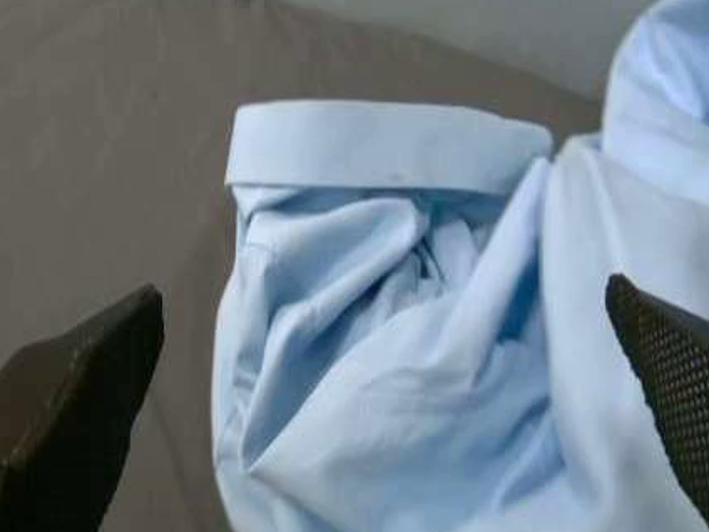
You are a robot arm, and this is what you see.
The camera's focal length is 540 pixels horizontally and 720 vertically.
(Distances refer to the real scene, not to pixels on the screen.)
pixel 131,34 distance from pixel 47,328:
0.306m.
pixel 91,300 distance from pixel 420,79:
0.330m.
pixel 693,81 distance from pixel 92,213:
0.482m.
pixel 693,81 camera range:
0.422m.
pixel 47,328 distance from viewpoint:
0.398m.
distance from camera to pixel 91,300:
0.406m.
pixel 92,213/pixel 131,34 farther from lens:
Pixel 131,34.
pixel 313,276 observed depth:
0.317m.
